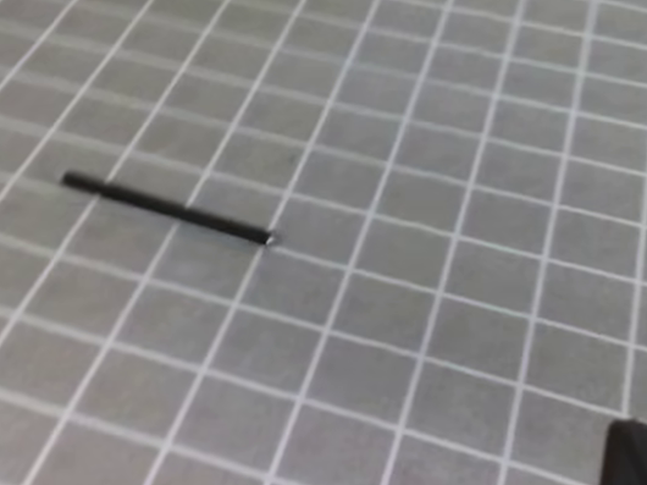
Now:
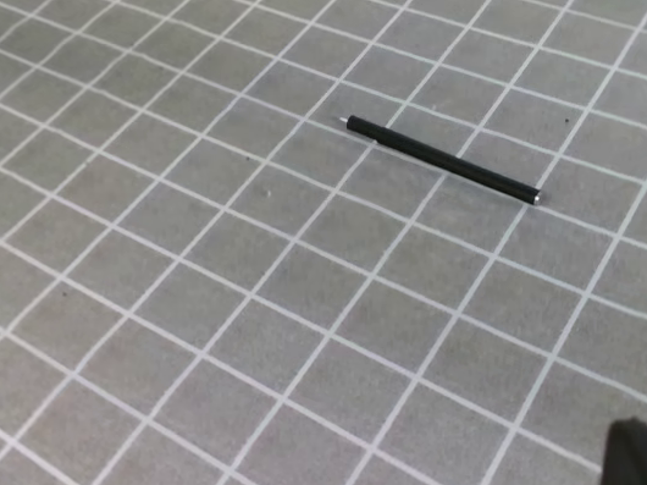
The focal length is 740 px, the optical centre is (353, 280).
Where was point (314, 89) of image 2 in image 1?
[23, 143]
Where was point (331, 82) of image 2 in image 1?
[41, 134]
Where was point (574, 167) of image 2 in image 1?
[303, 205]
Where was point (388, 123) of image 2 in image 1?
[110, 175]
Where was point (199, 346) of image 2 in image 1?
out of view
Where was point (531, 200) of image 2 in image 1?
[266, 242]
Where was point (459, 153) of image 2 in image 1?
[189, 201]
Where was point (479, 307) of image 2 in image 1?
[224, 359]
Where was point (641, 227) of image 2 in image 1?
[369, 258]
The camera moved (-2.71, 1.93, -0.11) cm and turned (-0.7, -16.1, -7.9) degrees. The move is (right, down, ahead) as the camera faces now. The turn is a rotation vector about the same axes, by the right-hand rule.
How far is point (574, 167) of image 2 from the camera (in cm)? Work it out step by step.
Match in image 1: (303, 205)
Lens distortion: small
Without the rotation = (303, 205) rotated by (0.7, 16.1, 7.9) degrees = (525, 202)
Disparity in x = 525 - 574 = -49 px
Pixels from centre = 525 - 353 = 172 px
Depth = (focal length * move right - pixels from centre * move ahead) / disparity = (740 * (-2.71) - 172 * (-0.11)) / (-49) = (-2005.4 - (-18.92)) / (-49) = -1986.48 / (-49) = 40.5 cm
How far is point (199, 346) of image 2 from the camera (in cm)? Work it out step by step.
Match in image 1: out of view, so can't triangulate
Depth by eye: about 37.3 cm
